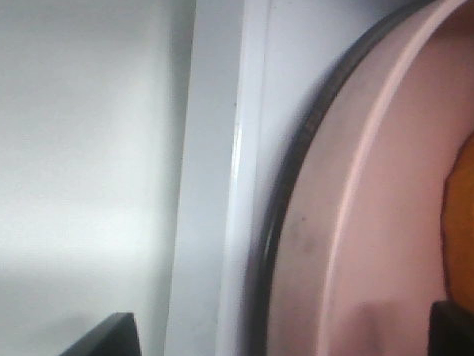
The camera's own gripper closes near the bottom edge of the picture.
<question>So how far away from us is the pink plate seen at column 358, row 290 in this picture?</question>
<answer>15.7 cm.</answer>
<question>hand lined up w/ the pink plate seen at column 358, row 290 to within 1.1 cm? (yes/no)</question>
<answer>No.</answer>
